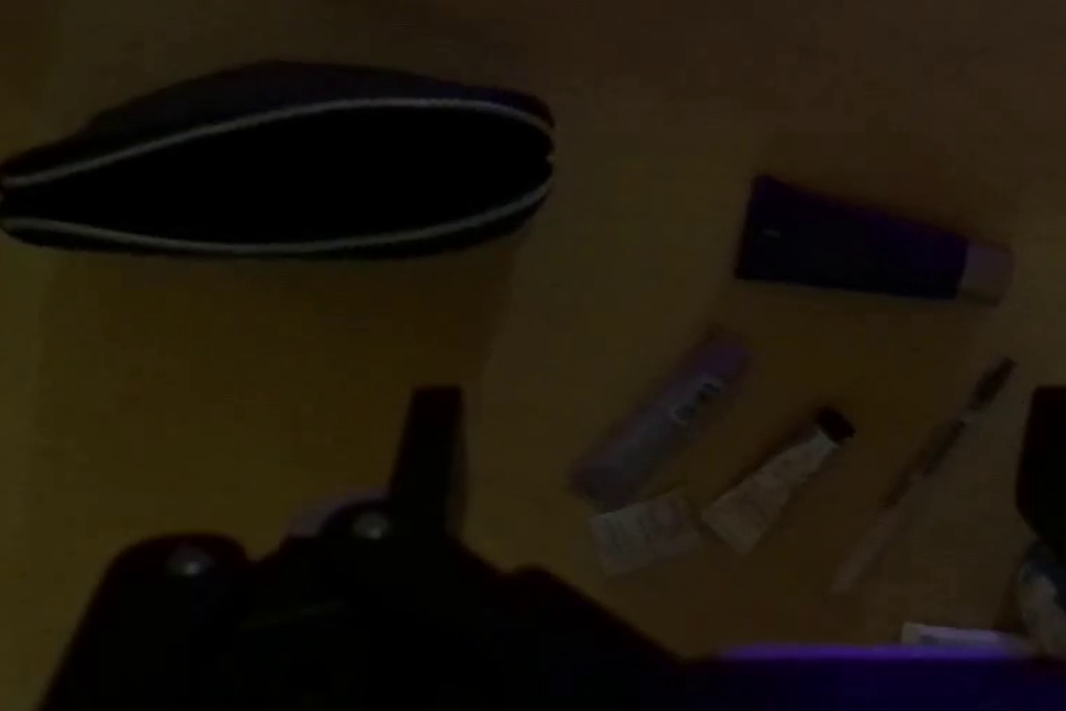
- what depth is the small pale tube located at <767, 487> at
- 0.492 m
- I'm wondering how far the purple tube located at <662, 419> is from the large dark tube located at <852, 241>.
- 0.118 m
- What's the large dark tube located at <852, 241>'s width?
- 0.039 m
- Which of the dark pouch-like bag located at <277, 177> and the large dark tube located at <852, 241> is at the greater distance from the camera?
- The large dark tube
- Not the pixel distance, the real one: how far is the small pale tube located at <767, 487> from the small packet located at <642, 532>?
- 0.064 m
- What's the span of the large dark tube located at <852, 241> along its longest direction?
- 0.121 m
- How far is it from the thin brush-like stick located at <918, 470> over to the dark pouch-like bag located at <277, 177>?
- 0.338 m
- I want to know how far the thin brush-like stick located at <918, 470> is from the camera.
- 0.502 m
